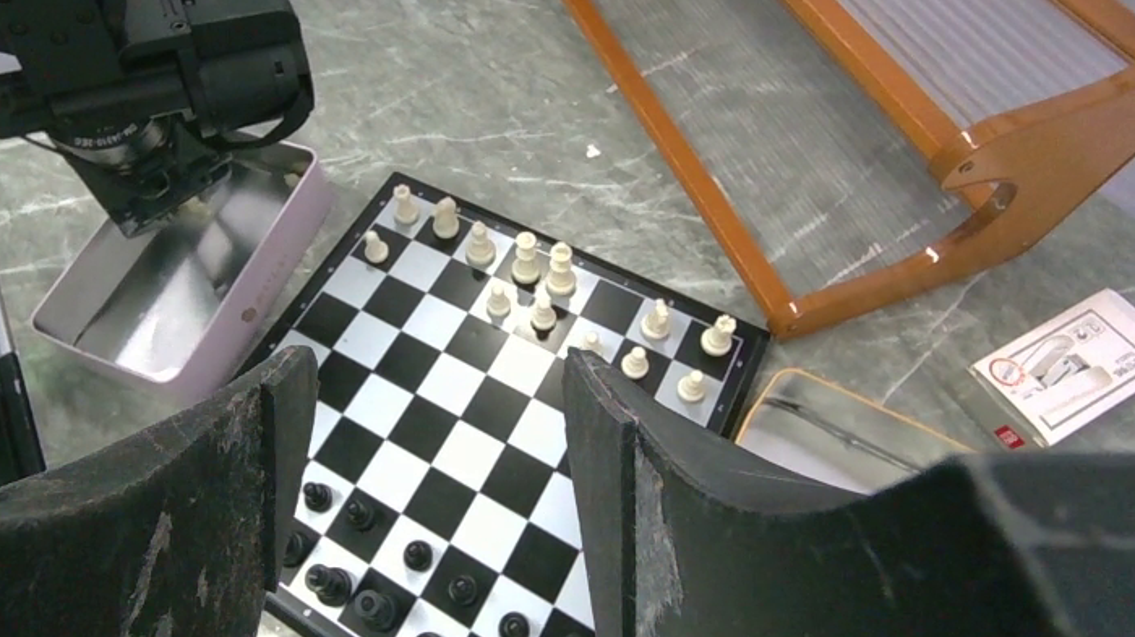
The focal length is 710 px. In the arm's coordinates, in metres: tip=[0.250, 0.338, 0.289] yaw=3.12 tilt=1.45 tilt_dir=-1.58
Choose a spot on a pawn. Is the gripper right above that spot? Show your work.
Pawn: pixel (378, 250)
Going straight down, the gripper lands at: (484, 585)
Gap right in the image ≈ -0.070 m
Gap up in the image ≈ 0.210 m
Image right, in the arm's axes = (cos(yaw), sin(yaw)) = (cos(3.12), sin(3.12)) = (-1.000, 0.022)
Image up, in the arm's axes = (-sin(yaw), cos(yaw)) = (-0.022, -1.000)
Move = gap right × image right + gap up × image up = -0.070 × (-1.000, 0.022) + 0.210 × (-0.022, -1.000) = (0.065, -0.212) m
Goal = tip + move = (0.250, 0.338) + (0.065, -0.212) = (0.315, 0.126) m
Length of the move = √(0.065² + (-0.212)²) = 0.222 m
Lined up (within 0.02 m)? 0.222 ≥ 0.02, so no
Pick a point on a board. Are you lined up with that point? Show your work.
Board: pixel (440, 440)
Going straight down, the gripper lands at: (484, 585)
Gap right in the image ≈ -0.026 m
Gap up in the image ≈ 0.080 m
Image right, in the arm's axes = (cos(yaw), sin(yaw)) = (cos(3.12), sin(3.12)) = (-1.000, 0.022)
Image up, in the arm's axes = (-sin(yaw), cos(yaw)) = (-0.022, -1.000)
Move = gap right × image right + gap up × image up = -0.026 × (-1.000, 0.022) + 0.080 × (-0.022, -1.000) = (0.024, -0.081) m
Goal = tip + move = (0.250, 0.338) + (0.024, -0.081) = (0.274, 0.257) m
Length of the move = √(0.024² + (-0.081)²) = 0.084 m
Lined up (within 0.02 m)? 0.084 ≥ 0.02, so no
